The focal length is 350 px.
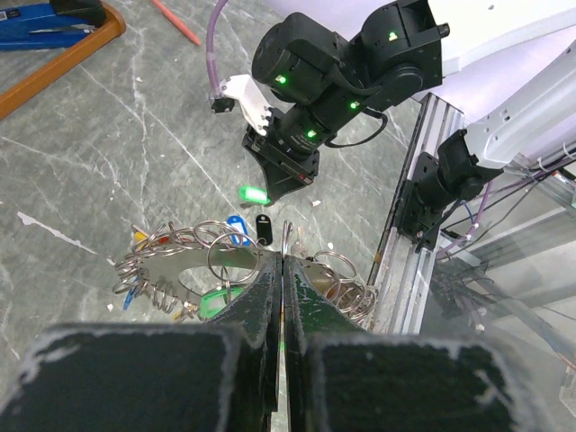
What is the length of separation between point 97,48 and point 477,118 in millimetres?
763

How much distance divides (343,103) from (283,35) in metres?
0.088

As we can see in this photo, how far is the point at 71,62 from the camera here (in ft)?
1.619

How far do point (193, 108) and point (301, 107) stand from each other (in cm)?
23.2

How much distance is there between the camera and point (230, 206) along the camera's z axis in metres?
0.497

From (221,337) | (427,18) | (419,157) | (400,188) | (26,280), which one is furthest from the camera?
(419,157)

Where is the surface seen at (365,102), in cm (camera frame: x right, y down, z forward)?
(7.7, -11.4, 34.6)

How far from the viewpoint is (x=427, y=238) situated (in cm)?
58.1

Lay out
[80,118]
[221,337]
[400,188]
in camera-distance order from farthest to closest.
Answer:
[400,188] → [80,118] → [221,337]

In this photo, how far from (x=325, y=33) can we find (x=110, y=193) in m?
0.320

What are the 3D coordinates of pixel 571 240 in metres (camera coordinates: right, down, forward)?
(0.722, 0.057, 0.884)

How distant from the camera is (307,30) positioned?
309mm

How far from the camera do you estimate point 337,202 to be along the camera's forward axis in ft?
1.849

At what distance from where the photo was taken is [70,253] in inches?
15.82

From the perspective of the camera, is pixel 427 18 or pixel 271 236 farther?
pixel 271 236

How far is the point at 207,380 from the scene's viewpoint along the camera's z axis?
0.031 meters

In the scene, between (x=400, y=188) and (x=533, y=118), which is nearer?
(x=533, y=118)

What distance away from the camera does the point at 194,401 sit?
29mm

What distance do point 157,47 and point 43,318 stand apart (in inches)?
17.38

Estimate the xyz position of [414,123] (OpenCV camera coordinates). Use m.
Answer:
(0.261, -0.194, 0.720)

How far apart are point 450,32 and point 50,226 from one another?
0.465 m

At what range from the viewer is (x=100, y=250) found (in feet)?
1.357
